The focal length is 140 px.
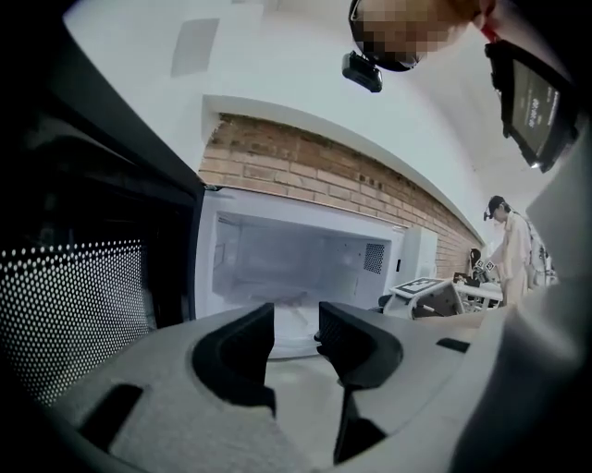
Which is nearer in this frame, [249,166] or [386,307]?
[386,307]

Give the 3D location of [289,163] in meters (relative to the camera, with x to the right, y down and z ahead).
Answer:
(-0.022, -0.298, 0.540)

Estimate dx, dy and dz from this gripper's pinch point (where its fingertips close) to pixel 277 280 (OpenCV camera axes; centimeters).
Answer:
(-6.7, 9.5, 33.0)

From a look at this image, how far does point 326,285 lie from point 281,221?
1.062 feet

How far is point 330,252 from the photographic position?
1.404ft

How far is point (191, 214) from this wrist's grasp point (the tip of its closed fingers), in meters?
0.129

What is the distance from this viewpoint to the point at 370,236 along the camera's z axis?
21.0 cm

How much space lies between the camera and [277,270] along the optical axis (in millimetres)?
445

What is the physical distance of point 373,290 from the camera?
0.244 metres

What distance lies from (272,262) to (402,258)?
0.356 m

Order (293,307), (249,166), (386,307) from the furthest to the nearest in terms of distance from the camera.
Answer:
(249,166), (293,307), (386,307)

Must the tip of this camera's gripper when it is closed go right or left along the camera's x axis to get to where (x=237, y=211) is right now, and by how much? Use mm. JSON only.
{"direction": "left", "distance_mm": 77}

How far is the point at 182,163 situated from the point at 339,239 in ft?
1.246

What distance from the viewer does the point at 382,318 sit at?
7.2 cm

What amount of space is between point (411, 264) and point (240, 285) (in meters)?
0.408

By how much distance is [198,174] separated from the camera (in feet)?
1.447

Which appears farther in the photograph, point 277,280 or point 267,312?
point 277,280

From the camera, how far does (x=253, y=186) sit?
50.1cm

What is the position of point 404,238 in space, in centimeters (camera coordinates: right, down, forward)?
(20.9, 0.7, 22.7)

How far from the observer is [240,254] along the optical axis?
0.407 meters

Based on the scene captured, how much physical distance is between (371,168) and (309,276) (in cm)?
64.8

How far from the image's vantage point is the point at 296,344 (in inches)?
7.64

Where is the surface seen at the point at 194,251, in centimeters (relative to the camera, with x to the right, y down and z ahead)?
(-10.9, 1.8, 13.2)

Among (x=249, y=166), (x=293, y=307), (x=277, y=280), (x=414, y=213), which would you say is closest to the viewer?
(x=293, y=307)

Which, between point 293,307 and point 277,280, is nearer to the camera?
point 293,307

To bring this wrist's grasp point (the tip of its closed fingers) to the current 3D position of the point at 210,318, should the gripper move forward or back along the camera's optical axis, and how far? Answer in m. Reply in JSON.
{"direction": "back", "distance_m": 0.036}

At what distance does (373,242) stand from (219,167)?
56.0 centimetres
